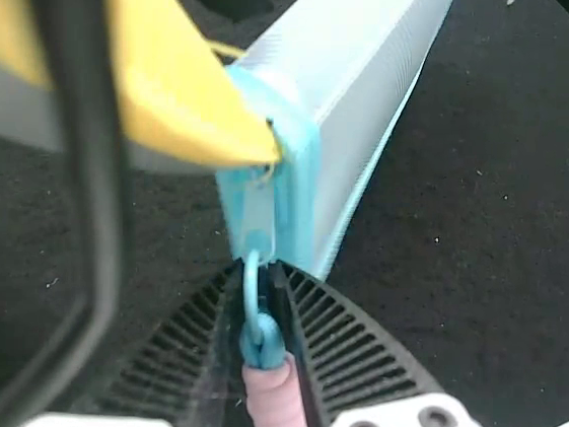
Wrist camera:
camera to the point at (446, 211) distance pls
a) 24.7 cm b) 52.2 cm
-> a)
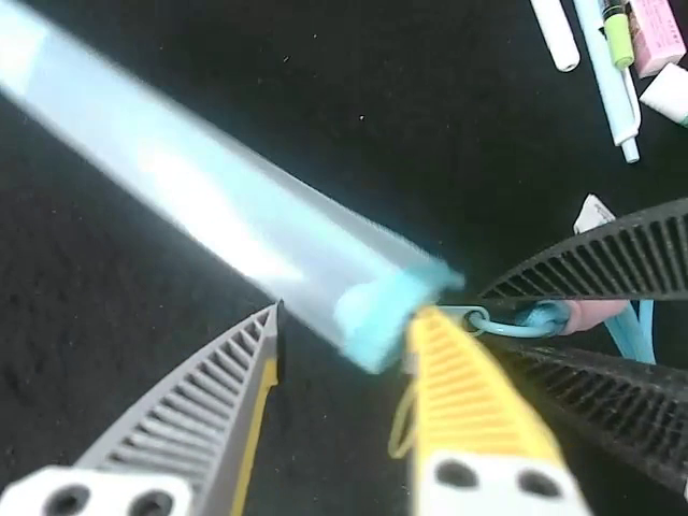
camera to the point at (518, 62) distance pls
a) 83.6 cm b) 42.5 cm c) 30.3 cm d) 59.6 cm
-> c)
